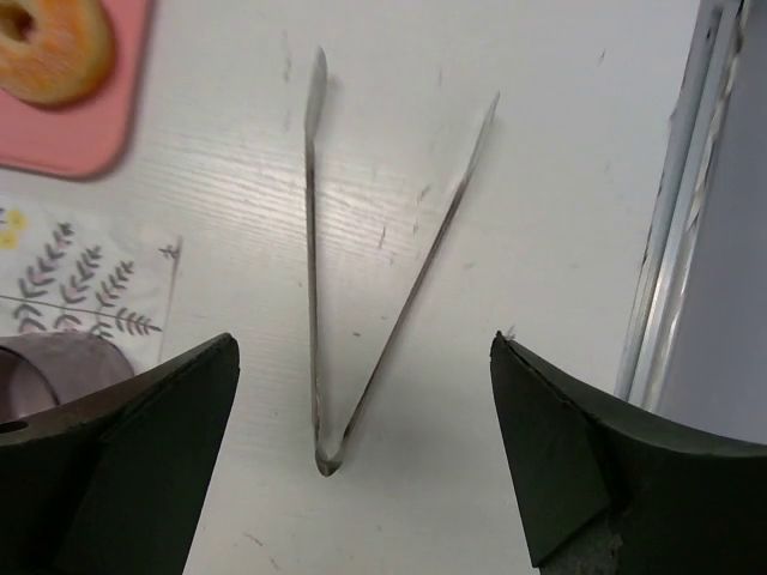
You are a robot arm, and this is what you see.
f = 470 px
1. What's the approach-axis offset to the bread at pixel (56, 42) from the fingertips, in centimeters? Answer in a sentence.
Ignoring sideways offset, the bread at pixel (56, 42) is ahead of the fingertips along the tool axis by 20.9 centimeters.
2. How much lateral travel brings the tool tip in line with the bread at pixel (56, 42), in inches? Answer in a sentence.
Relative to the jaws, the side-to-side position of the bread at pixel (56, 42) is 7.5 inches left.
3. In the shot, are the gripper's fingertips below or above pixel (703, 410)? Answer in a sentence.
The gripper's fingertips appear above pixel (703, 410) in the shot.
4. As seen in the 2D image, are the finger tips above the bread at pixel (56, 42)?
No.
